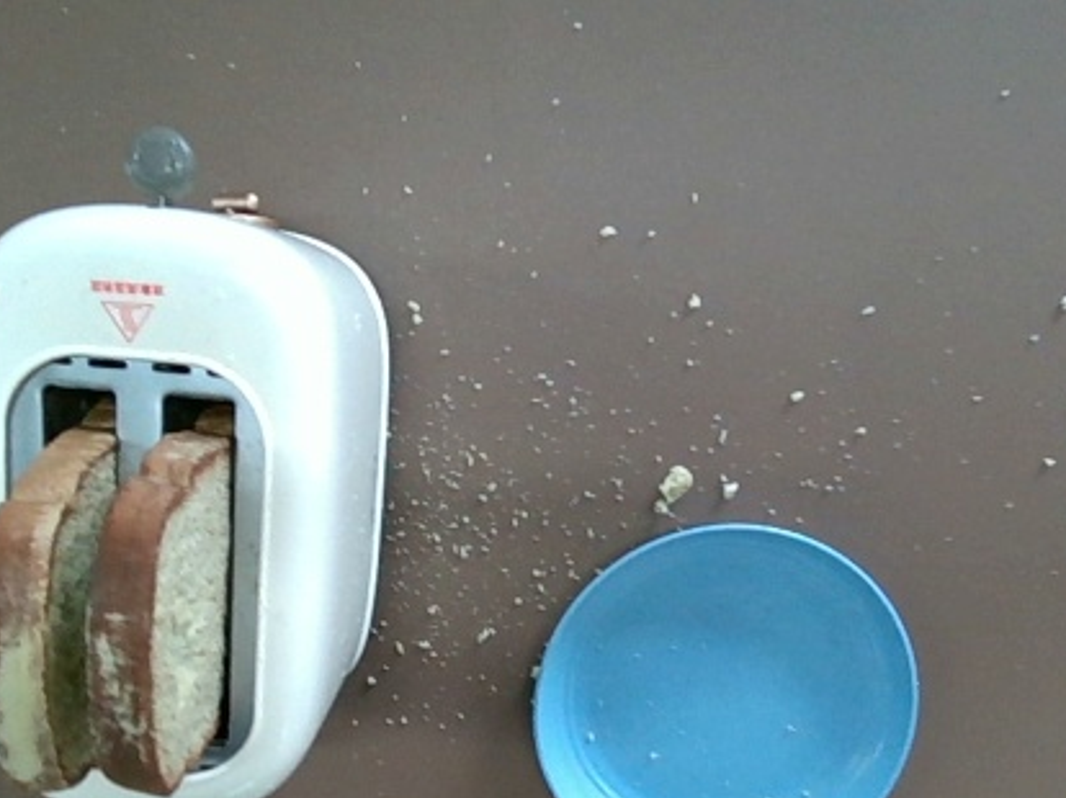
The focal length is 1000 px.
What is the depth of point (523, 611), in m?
0.522
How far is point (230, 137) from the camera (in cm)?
46.8
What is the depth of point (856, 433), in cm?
50.3
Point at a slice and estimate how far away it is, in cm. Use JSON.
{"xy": [155, 629], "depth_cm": 28.5}
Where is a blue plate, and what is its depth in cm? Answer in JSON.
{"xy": [727, 688], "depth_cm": 52.7}
